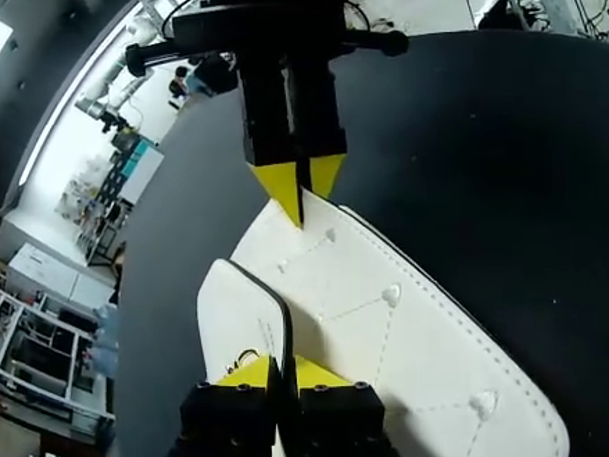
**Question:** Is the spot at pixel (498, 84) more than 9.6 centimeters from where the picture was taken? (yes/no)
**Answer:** Yes

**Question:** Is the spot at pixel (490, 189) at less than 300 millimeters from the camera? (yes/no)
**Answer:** Yes

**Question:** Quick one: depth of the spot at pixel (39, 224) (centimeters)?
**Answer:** 398.6

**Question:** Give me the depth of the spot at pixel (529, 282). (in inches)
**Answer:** 4.3

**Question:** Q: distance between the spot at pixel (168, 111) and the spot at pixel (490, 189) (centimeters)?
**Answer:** 558.0

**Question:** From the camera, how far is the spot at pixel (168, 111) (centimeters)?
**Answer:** 464.0

